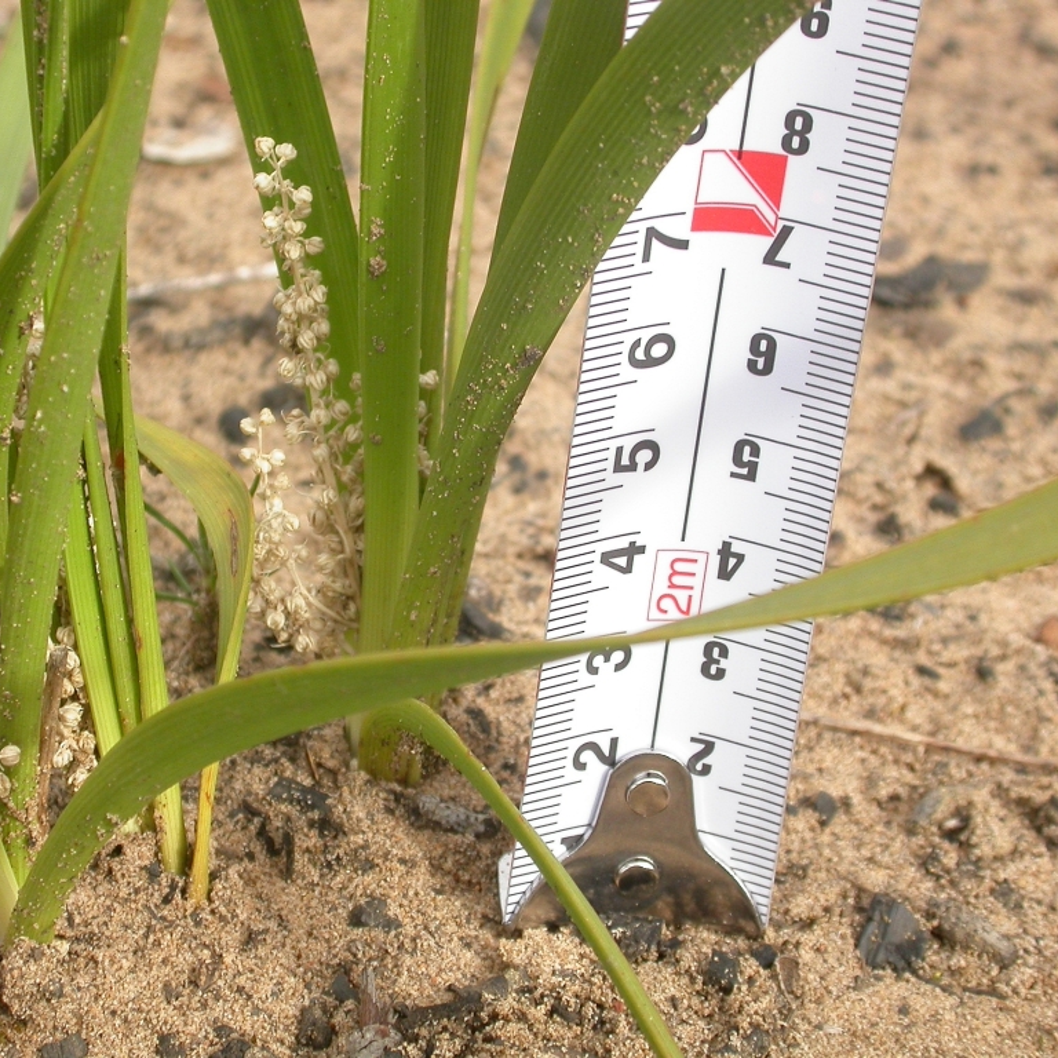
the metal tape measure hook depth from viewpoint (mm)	193
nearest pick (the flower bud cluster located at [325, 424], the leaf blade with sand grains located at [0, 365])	leaf blade with sand grains
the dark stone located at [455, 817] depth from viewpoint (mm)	201
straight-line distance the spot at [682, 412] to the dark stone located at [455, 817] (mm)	50
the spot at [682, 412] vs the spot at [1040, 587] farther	spot at [1040, 587]
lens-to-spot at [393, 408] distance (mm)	180
